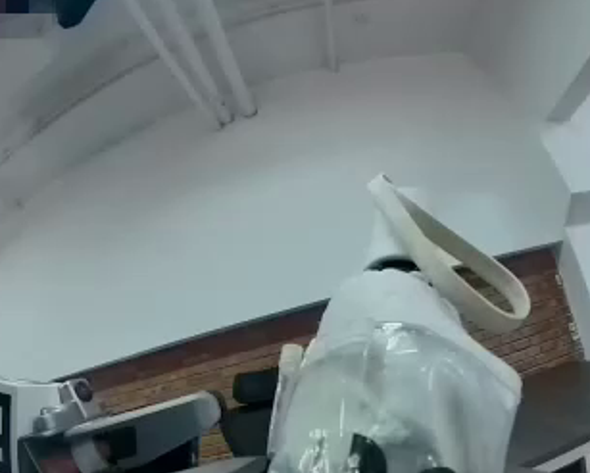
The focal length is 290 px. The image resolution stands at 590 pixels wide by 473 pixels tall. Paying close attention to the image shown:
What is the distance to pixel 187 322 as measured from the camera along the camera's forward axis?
161.4 cm

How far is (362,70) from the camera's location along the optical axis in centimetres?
213.5

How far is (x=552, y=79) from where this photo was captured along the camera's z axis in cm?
127.2

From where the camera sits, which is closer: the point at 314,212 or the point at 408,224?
the point at 408,224

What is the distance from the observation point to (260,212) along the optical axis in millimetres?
1774

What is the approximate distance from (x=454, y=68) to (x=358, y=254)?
174.4 centimetres

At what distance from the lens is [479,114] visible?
1.764 m

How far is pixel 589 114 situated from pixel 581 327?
1.810 meters

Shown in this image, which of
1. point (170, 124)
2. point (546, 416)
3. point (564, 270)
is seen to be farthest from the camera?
point (170, 124)

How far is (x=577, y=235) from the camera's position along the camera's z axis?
4.010ft

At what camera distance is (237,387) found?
1.202 metres

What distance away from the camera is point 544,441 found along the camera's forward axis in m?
0.440

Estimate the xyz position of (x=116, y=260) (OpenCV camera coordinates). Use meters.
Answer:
(-1.201, 0.109, 1.915)

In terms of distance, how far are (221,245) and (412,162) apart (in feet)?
4.010

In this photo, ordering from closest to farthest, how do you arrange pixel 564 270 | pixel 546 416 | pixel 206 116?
pixel 546 416, pixel 564 270, pixel 206 116

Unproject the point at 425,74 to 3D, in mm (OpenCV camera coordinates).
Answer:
(897, -1274, 2014)

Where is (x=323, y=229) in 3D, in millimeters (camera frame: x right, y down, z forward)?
(156, -39, 1635)

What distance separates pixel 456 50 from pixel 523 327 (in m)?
2.249

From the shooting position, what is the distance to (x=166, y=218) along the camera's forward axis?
1929mm

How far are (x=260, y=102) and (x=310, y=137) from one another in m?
0.540

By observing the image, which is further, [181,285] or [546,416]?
[181,285]

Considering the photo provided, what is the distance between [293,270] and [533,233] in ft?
4.622

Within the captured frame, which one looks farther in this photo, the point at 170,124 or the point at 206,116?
the point at 170,124
